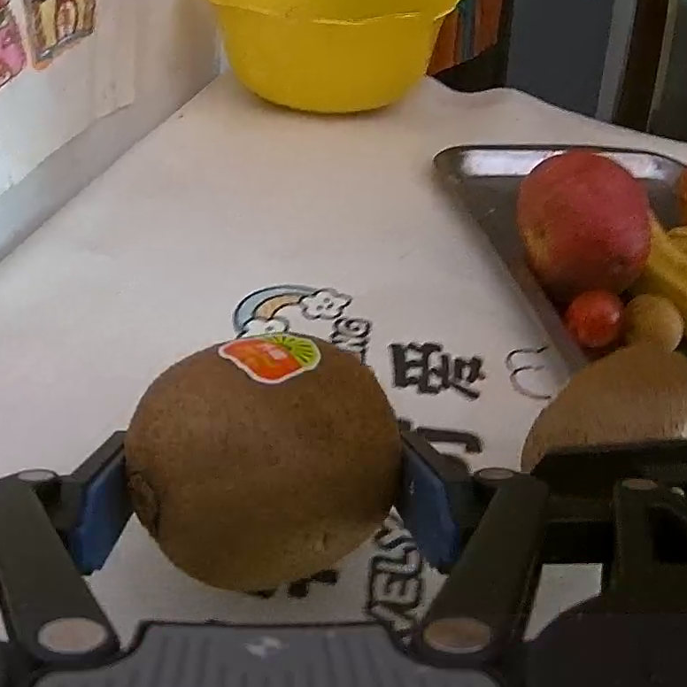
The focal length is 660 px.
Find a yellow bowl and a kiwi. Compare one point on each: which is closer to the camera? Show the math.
Yellow bowl: at (332, 33), depth ≈ 43.0 cm
Kiwi: at (253, 481), depth ≈ 11.6 cm
Depths: 11.6 < 43.0
Closer to the camera: kiwi
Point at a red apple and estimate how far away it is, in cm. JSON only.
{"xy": [582, 212], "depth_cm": 25.6}
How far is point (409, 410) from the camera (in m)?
0.23
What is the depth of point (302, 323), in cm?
27.2
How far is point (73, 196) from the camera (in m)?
0.38
